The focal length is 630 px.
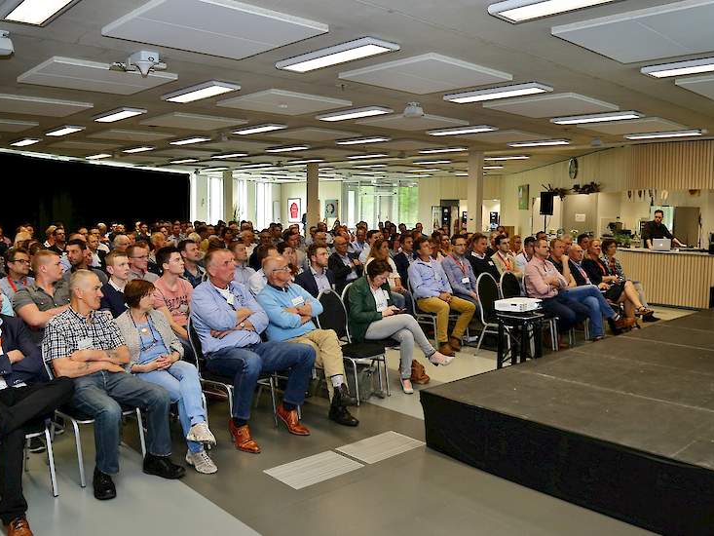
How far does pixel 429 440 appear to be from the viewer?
4.22 meters

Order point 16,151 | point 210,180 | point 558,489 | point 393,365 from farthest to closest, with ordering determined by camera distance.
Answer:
point 210,180, point 16,151, point 393,365, point 558,489

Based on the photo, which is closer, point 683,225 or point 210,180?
point 683,225

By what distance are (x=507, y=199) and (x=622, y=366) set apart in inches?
720

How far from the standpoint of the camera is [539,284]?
6.94 metres

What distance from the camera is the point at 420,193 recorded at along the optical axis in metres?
26.7

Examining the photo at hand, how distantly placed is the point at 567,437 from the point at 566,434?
17mm

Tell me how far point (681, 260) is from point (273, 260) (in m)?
8.98

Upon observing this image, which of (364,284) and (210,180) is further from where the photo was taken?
(210,180)

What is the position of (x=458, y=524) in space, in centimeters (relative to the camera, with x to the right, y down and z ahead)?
(51, 130, 320)

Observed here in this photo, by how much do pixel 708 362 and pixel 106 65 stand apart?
578cm

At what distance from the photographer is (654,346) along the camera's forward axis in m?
5.55

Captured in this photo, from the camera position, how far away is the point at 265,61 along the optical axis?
5.68 meters

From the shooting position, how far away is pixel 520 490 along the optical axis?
143 inches

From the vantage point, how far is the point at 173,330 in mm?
4845

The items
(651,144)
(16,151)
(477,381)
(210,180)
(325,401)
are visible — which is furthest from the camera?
(210,180)

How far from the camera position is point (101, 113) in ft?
29.4

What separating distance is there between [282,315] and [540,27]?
9.27 ft

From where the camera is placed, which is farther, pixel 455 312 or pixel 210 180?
pixel 210 180

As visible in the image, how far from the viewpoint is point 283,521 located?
321cm

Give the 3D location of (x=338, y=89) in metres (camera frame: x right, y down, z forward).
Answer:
(-0.20, -1.96, 6.92)

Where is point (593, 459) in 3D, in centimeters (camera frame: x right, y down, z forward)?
(126, 102, 334)

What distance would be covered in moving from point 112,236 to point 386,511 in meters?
11.2
